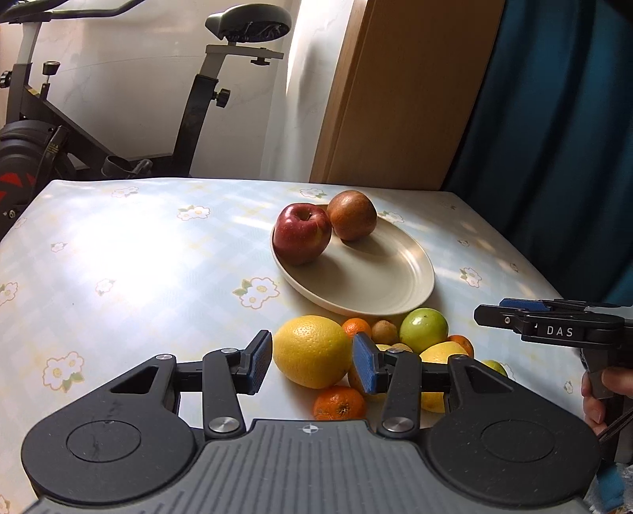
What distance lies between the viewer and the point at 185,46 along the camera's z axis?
27.64 inches

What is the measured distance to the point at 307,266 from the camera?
352 millimetres

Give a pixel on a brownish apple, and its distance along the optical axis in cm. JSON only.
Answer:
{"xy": [352, 216], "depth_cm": 36.2}

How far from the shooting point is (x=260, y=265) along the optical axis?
1.166 ft

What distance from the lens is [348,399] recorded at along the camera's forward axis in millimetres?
205

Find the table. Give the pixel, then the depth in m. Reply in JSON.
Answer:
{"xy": [119, 253], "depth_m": 0.313}

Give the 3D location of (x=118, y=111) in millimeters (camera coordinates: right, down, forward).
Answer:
(-680, -566, 767)

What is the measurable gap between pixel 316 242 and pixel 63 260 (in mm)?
321

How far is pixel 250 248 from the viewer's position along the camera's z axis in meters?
0.374

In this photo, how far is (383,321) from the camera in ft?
0.917

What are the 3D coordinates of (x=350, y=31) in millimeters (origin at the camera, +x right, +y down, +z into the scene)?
(63, -422, 393)

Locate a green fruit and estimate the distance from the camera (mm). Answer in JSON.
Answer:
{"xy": [423, 329], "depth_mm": 265}

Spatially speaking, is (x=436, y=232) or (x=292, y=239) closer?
(x=292, y=239)

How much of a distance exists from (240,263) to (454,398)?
0.307m

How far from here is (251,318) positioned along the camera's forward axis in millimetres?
295

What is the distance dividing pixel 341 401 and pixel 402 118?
518mm

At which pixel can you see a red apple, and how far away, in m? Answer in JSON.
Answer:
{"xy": [303, 233], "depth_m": 0.309}

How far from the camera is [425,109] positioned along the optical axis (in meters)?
0.506

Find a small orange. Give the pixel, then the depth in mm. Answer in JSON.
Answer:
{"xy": [339, 402], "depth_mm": 204}

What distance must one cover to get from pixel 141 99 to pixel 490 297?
1.132 meters

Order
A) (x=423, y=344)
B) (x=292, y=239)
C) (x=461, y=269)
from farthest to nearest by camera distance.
1. (x=461, y=269)
2. (x=292, y=239)
3. (x=423, y=344)

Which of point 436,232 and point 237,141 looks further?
point 237,141

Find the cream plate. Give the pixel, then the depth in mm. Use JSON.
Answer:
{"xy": [376, 277], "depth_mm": 367}
